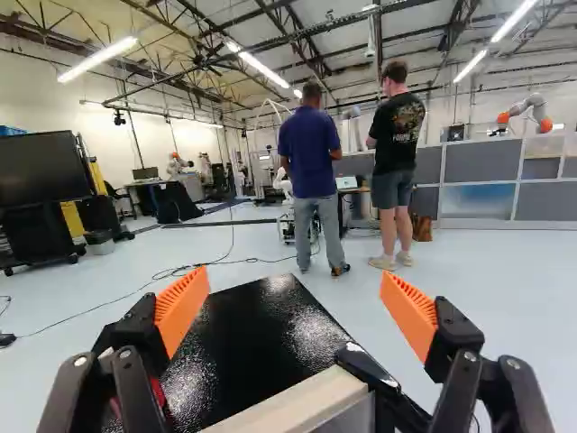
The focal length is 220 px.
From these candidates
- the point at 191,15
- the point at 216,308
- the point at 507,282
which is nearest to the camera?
the point at 216,308

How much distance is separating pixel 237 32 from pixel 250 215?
3972mm

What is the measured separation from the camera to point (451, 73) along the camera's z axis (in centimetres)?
604.9

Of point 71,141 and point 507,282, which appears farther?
point 71,141

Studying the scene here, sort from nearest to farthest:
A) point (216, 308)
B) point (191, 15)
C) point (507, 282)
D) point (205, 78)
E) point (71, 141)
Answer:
point (216, 308) < point (507, 282) < point (71, 141) < point (191, 15) < point (205, 78)

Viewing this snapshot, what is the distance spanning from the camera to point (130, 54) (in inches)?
193.06

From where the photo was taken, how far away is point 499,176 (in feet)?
9.231

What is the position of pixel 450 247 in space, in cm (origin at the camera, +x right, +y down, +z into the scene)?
(179.2, 24.5, 249.9)

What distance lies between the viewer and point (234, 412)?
289 millimetres

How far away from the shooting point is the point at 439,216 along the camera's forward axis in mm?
3156

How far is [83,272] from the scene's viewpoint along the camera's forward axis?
110.95 inches

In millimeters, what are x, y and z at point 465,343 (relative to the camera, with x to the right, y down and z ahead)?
(85, 58, 106)

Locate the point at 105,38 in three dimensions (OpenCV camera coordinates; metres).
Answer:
(-3.860, -3.820, 4.169)

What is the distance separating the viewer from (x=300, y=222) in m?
2.089

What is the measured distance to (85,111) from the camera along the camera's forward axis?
16.413 feet

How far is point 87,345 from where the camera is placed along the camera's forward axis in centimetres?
153.2

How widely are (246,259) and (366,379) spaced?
259.3 centimetres

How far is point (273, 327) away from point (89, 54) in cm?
737.4

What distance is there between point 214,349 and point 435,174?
11.539ft

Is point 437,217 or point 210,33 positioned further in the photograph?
point 210,33

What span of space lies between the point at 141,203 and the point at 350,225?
255.61 inches

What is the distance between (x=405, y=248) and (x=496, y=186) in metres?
1.854

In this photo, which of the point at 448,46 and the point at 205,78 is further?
the point at 205,78
